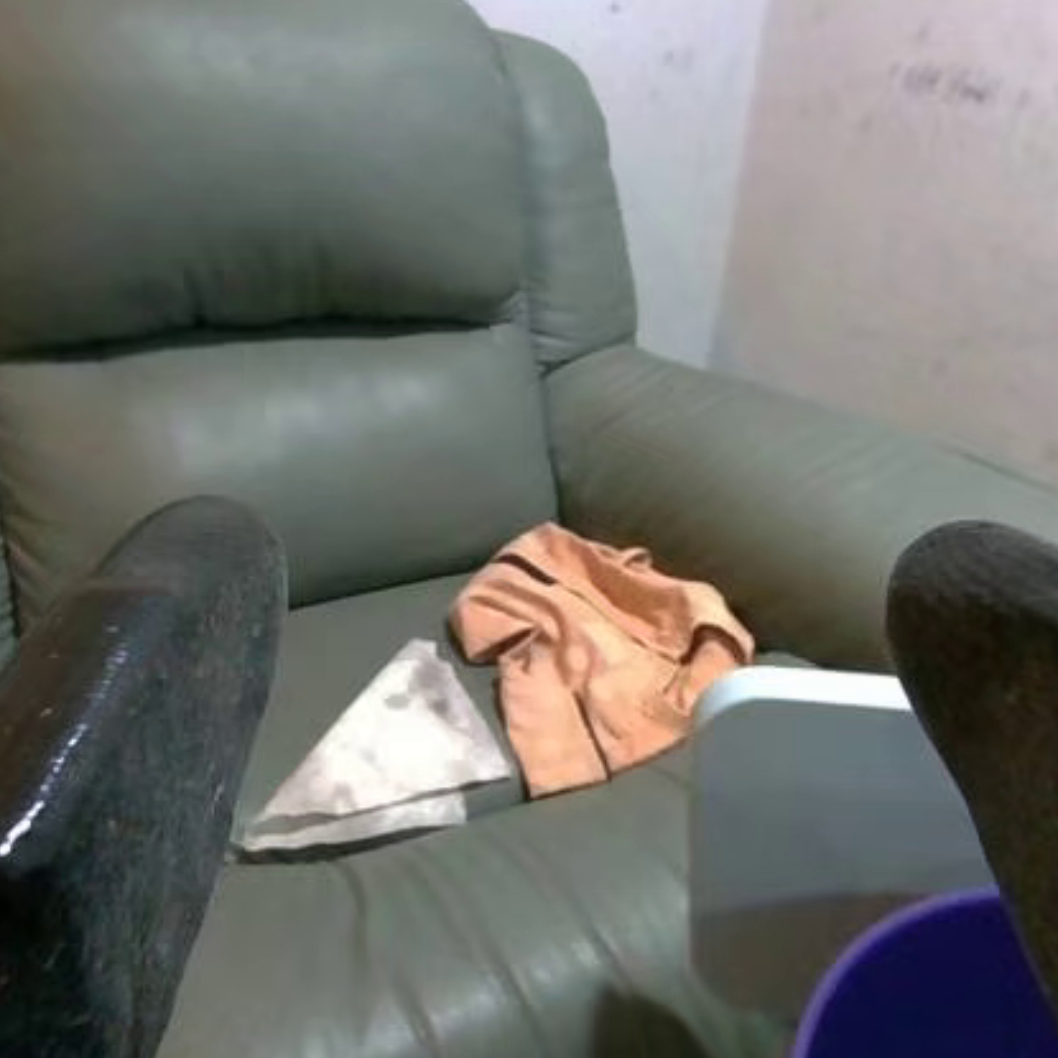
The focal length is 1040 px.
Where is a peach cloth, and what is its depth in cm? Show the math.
Location: (608, 646)
Opposite edges: (500, 688), (707, 585)
Size in the image = sqrt((707 - 500)^2 + (688 - 585)^2) = 231 px
Real size ≈ 19.9 cm
Depth = focal length * real size / size in the image = 1040 * 19.9 / 231 = 89.6 cm
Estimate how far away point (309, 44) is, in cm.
91.2
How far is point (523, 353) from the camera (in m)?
1.099
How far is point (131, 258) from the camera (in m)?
0.861
